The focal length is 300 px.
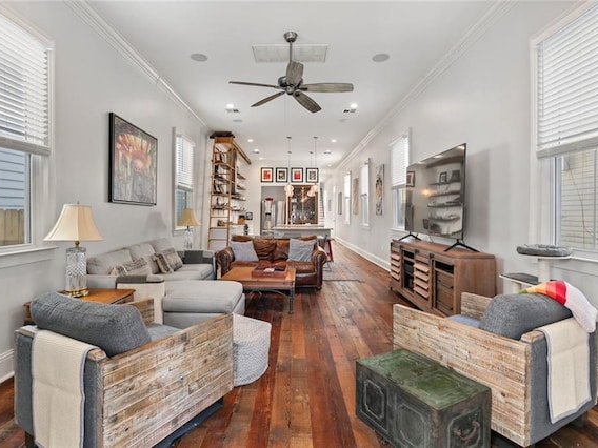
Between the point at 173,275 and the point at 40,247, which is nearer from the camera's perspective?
the point at 40,247

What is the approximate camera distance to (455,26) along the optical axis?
10.7 ft

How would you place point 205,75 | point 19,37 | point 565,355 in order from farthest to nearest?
point 205,75, point 19,37, point 565,355

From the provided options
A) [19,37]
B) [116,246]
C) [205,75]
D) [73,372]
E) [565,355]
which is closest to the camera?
[73,372]

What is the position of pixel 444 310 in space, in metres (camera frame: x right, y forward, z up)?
(1.51, 3.13, -0.90)

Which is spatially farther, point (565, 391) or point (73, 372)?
point (565, 391)

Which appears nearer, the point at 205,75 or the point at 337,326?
the point at 337,326

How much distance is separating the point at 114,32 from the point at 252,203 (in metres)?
8.01

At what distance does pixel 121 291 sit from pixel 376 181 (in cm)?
597

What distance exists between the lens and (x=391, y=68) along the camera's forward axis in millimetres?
4171

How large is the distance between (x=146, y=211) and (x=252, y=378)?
3.28m

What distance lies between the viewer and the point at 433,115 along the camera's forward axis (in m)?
4.35

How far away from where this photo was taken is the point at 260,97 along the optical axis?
516 cm

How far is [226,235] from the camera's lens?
281 inches

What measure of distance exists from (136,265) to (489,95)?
4.25 metres

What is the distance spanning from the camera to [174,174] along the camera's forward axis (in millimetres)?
5356

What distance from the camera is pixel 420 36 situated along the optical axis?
11.2 ft

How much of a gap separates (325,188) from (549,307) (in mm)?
12841

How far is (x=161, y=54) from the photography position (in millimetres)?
3794

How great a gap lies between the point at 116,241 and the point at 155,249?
0.75 m

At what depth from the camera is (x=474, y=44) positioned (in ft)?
11.0

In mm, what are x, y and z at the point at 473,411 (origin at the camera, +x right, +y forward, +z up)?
(812, 1410, -878)

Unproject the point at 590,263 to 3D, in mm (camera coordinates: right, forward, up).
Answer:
(1996, 2092, -271)
